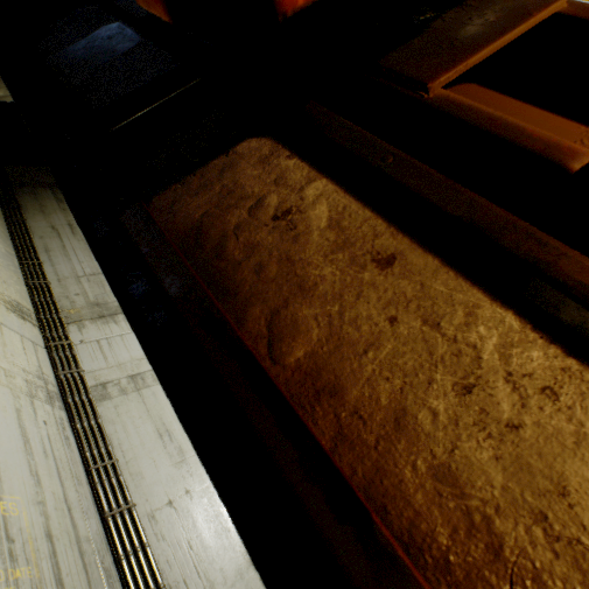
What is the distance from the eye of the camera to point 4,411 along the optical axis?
136 inches

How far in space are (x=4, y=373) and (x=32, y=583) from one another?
7.08ft

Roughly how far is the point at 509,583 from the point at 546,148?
69 centimetres

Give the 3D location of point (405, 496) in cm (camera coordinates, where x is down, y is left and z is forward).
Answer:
(28, -15, 51)

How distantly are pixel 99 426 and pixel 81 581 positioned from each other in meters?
1.78

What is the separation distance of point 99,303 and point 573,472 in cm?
666

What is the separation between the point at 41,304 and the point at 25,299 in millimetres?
232

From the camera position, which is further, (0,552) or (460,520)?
(0,552)

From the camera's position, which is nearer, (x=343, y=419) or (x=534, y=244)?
(x=343, y=419)

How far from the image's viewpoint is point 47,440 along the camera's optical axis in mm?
3767

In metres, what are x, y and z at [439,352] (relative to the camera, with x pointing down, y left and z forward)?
(0.10, -0.23, 0.61)

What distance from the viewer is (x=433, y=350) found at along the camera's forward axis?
2.02ft

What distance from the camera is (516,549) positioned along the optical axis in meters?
0.46

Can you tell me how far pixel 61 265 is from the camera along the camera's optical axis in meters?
6.49

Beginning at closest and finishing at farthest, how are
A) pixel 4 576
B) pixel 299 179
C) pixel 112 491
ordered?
pixel 299 179
pixel 4 576
pixel 112 491

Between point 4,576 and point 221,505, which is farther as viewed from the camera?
point 221,505

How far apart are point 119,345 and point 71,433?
5.07 feet

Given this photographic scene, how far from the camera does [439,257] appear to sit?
28.0 inches

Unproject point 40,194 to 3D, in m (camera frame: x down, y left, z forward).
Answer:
(-2.19, 5.59, 7.99)

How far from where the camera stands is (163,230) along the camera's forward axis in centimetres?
80

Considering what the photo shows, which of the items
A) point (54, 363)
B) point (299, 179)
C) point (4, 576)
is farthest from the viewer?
point (54, 363)

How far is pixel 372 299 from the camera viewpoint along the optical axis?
0.69 meters

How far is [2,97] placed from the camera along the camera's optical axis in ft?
9.61
